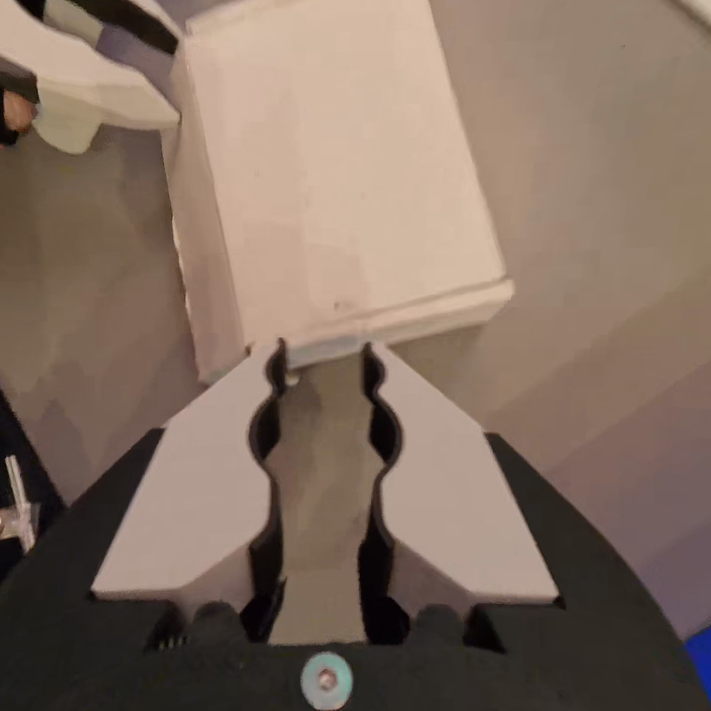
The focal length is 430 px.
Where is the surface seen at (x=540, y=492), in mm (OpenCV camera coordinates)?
(34, 26, 80)

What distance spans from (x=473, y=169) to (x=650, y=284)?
107mm

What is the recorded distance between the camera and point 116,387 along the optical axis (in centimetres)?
23.0

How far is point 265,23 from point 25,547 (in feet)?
0.819

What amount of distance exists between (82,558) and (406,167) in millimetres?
166

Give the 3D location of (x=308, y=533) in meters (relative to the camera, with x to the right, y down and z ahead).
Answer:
(-0.025, 0.091, 0.207)

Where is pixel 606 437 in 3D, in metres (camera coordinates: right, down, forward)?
(0.114, 0.039, 0.202)

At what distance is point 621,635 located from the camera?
5.8 cm

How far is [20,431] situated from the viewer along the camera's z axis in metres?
0.234

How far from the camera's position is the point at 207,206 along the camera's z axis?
7.54 inches

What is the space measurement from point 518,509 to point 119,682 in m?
0.066

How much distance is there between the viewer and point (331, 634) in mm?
198

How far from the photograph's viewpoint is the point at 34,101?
6.88 inches

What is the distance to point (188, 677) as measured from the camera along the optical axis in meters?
0.045

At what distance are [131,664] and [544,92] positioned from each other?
0.277 meters

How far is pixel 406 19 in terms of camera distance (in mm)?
187

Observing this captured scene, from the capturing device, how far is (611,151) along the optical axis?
0.224 m
